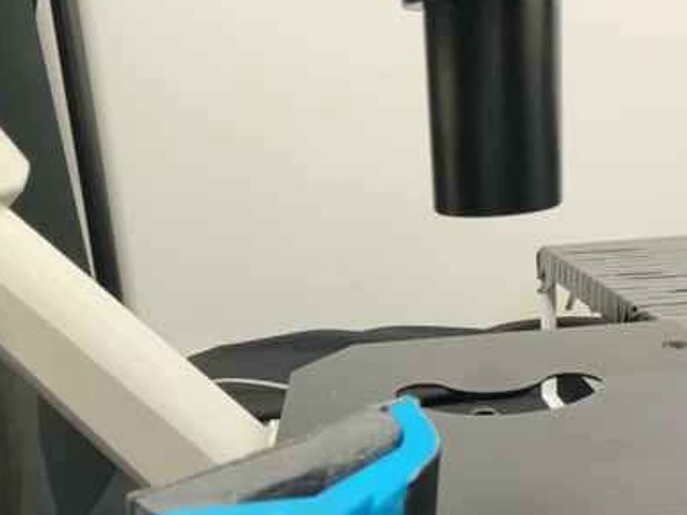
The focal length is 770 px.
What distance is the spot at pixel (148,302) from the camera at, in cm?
123.7 centimeters
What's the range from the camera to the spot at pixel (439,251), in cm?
118.1 centimeters
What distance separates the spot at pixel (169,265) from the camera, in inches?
48.0 inches
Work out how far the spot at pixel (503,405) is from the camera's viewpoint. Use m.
0.307 meters
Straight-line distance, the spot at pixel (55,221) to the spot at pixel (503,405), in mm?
948 millimeters
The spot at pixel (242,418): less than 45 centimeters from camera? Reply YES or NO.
YES
